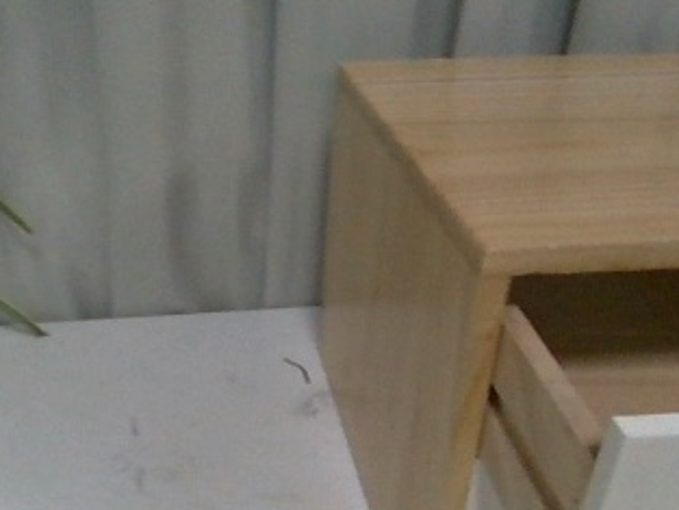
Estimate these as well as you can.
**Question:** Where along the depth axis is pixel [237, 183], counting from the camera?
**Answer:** about 61.7 centimeters

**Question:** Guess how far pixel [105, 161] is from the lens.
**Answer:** about 59.3 centimeters

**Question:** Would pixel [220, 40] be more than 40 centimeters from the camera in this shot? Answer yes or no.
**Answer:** yes

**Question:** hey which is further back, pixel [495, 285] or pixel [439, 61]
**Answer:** pixel [439, 61]

